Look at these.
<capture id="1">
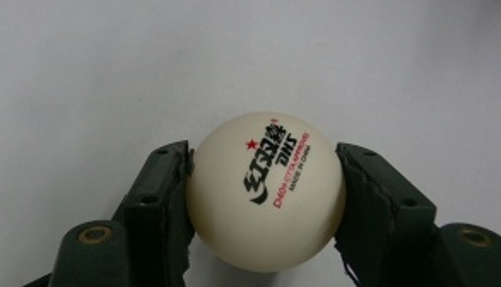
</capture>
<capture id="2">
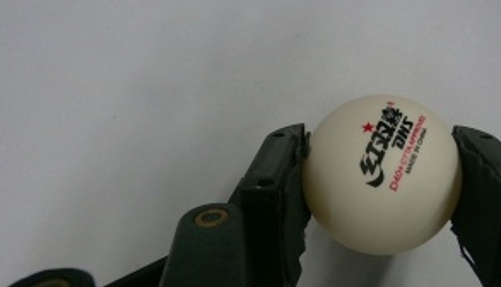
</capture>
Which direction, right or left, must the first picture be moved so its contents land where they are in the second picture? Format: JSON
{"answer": "right"}

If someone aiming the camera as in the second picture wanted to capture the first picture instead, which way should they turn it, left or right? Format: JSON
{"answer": "right"}

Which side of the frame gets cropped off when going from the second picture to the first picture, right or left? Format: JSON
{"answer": "left"}

